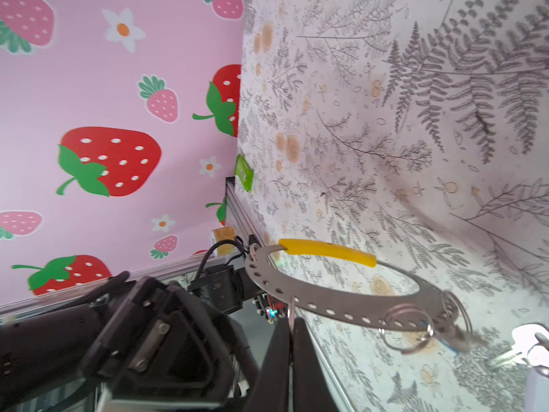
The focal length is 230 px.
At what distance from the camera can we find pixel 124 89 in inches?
19.37

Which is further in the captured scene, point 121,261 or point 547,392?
point 121,261

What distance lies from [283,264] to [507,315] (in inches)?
13.07

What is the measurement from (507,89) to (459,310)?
150mm

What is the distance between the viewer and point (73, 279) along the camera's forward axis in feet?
2.234

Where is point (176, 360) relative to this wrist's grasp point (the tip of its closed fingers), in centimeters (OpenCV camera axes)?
(-6.9, 4.5, 6.1)

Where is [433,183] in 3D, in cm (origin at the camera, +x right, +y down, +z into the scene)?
(12.9, -1.7, 17.7)

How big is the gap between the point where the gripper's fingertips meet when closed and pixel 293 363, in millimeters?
21

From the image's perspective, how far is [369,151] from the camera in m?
0.228

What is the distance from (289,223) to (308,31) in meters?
0.263

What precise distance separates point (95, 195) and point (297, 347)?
26.31 inches

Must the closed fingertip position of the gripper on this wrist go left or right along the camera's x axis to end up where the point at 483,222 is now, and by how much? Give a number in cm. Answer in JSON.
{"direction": "right", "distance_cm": 14.0}

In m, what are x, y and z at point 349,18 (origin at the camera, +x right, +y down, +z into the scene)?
(0.077, -0.179, 0.226)

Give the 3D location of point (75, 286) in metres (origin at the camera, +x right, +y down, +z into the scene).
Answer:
(-0.554, 0.212, 0.695)

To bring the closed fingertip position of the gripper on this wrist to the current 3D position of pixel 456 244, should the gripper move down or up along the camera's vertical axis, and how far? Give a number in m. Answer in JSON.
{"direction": "up", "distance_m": 0.021}

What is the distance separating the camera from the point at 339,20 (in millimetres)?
238

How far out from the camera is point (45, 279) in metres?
0.645

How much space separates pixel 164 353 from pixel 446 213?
22.3 cm

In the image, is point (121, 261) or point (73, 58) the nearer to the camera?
point (73, 58)

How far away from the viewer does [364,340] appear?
0.275 meters

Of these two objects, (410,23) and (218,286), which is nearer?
(410,23)

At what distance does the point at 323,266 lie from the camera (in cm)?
33.0

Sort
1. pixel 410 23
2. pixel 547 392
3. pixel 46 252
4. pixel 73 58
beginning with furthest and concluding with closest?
pixel 46 252 → pixel 73 58 → pixel 410 23 → pixel 547 392

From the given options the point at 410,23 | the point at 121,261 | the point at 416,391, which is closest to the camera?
the point at 410,23

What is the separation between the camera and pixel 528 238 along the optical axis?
0.131 m

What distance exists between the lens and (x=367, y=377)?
0.280m

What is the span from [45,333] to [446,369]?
324mm
